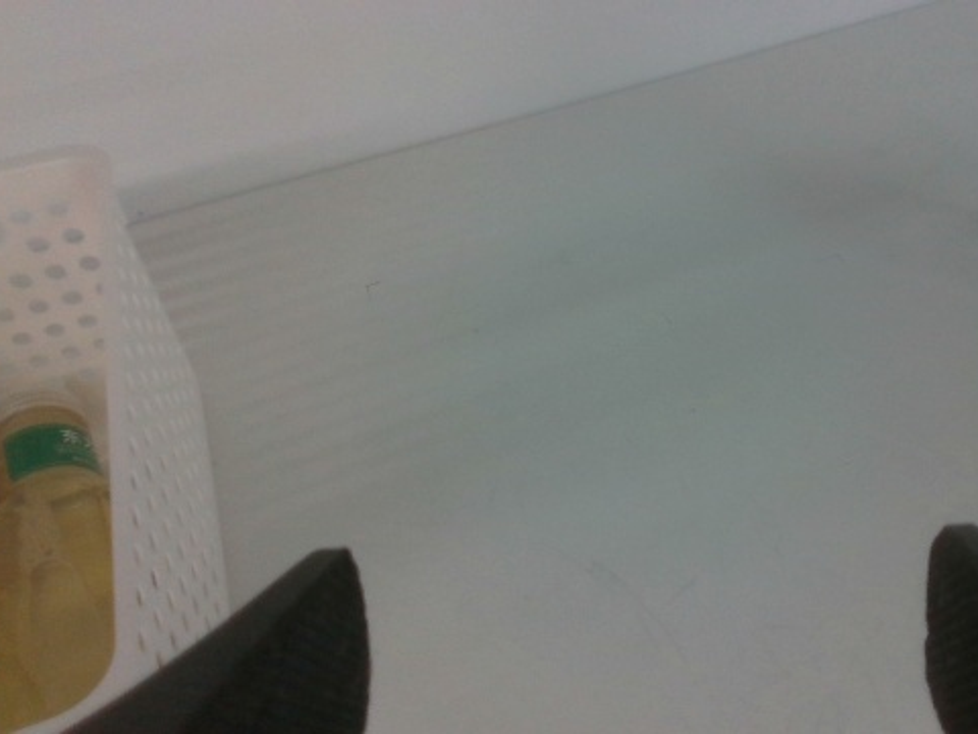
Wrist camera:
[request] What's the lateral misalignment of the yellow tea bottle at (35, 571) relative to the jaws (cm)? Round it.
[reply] left 23 cm
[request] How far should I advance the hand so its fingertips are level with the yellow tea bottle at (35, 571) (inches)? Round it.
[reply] 8 in
